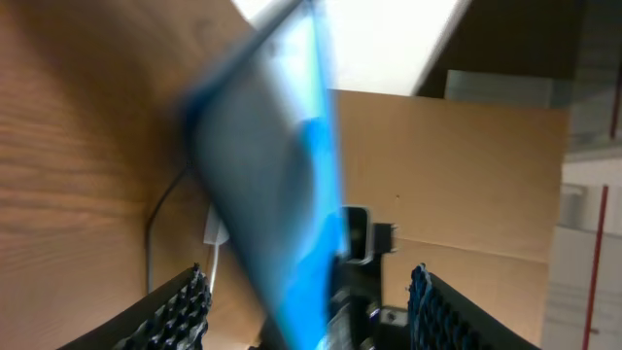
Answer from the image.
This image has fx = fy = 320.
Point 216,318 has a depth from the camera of sixty-four centimetres.
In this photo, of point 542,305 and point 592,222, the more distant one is point 592,222.
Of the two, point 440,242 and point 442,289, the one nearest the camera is point 442,289.
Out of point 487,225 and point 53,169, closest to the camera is point 53,169.
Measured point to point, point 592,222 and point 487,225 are two hundred twenty-seven centimetres apart.
